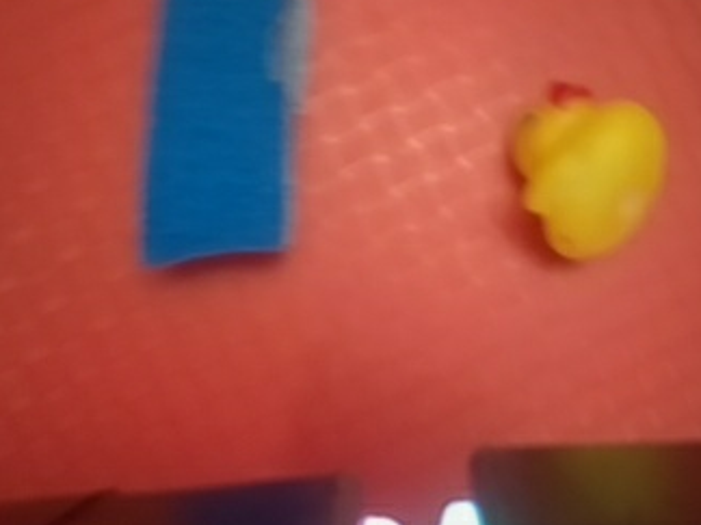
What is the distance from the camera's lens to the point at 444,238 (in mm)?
161

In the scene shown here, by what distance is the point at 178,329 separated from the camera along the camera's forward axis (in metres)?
0.161

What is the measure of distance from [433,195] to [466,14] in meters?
0.042

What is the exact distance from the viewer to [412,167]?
0.161m

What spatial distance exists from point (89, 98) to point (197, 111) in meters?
0.035

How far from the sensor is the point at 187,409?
6.31 inches

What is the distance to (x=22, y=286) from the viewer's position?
161 mm

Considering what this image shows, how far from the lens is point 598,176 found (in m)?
0.135

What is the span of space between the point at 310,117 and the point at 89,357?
2.82 inches

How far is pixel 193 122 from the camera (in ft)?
0.467

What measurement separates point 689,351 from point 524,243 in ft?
0.153

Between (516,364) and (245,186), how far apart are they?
0.071 m

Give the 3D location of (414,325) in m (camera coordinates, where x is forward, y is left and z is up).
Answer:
(0.160, -0.014, -0.014)

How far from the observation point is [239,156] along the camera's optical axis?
0.469 feet

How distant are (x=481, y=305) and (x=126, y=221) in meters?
0.081

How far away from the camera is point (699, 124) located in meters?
0.160

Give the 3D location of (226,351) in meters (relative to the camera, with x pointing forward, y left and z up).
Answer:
(0.161, 0.028, -0.020)

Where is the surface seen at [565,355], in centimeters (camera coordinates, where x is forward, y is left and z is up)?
(15.9, -4.9, -2.1)
